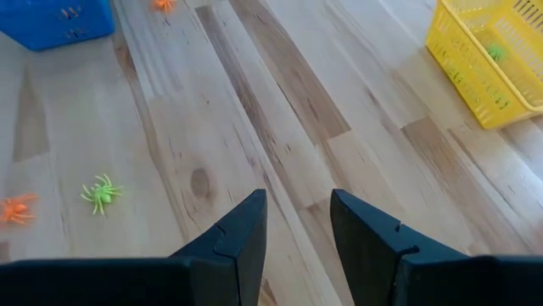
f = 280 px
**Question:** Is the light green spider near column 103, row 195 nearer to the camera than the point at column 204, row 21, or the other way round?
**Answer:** The light green spider near column 103, row 195.

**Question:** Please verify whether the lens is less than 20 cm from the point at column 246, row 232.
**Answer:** Yes.

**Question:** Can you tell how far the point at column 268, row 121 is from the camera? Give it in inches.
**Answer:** Around 10.8 in.

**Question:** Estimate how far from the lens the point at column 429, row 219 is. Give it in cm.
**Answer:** Around 23.7 cm.

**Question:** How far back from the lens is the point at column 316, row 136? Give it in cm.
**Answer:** Around 26.8 cm.

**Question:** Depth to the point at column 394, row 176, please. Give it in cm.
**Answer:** Around 25.3 cm.

